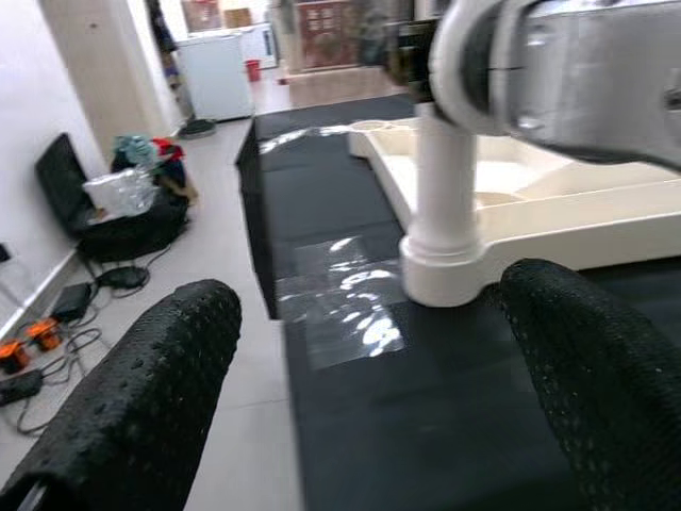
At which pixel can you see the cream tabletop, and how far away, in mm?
(553, 218), 344 mm

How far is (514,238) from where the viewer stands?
11.86 inches

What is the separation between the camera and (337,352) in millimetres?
284

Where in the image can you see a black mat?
[426, 427]

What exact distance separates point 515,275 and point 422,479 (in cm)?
14.8

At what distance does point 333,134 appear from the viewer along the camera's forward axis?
2.338 feet

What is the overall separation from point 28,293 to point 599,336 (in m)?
1.844

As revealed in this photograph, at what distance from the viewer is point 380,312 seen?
315 millimetres

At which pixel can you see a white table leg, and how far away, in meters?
(446,213), 0.275 meters

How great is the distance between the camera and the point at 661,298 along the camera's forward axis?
297mm

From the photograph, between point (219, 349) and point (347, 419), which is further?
point (347, 419)

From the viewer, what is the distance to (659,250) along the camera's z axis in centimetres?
32.4

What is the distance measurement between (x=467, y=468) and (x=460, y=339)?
0.092 metres

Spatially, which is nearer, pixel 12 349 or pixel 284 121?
pixel 284 121

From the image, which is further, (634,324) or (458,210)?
(458,210)

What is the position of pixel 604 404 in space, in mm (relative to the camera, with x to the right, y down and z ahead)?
(40, 23, 67)

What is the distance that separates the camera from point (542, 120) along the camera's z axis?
144 millimetres

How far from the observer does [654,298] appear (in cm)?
29.8

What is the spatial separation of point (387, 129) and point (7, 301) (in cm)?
145.9

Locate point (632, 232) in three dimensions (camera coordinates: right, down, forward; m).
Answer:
(0.207, -0.016, 0.312)
